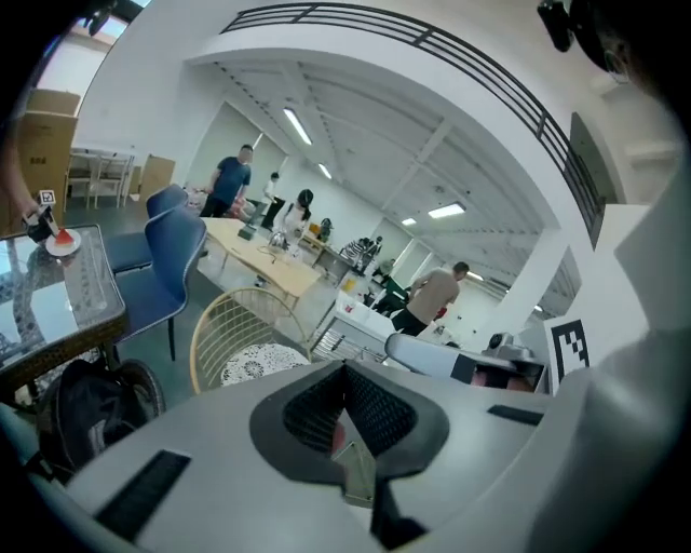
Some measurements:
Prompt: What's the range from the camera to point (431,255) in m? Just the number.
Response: 5.39

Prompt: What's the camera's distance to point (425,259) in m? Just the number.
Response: 5.43

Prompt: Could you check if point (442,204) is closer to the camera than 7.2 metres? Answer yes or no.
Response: Yes.

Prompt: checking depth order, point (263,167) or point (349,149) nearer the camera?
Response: point (349,149)

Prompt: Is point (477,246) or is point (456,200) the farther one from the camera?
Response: point (477,246)

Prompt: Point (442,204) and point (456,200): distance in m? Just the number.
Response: 0.51

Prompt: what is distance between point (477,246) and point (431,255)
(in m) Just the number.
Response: 2.04

